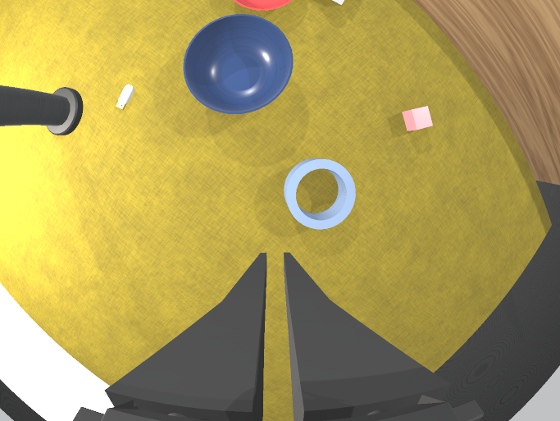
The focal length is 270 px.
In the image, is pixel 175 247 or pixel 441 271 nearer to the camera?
pixel 175 247

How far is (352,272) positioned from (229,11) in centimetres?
50.1

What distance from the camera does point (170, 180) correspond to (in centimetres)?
42.1

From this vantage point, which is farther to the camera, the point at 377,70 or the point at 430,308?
the point at 430,308

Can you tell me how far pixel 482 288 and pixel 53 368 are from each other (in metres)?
1.052

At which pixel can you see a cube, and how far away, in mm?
(417, 118), 389 mm

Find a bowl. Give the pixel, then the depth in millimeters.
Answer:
(238, 64), 385 millimeters

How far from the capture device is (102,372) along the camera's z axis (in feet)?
1.649

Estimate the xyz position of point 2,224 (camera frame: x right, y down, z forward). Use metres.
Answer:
(-0.660, 0.033, 0.409)

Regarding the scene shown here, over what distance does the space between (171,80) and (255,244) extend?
308 mm

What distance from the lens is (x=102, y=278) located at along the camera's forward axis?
0.450 meters

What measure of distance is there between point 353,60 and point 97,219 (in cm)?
53.0

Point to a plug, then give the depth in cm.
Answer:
[125,96], 37.7 cm

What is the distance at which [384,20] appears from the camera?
0.381m

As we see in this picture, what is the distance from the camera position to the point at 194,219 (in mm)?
437

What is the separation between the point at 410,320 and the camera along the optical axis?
51.0 centimetres

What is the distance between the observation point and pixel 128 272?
17.71 inches

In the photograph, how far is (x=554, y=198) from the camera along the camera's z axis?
1.230m

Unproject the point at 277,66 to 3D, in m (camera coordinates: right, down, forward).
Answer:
(-0.004, -0.218, 0.374)
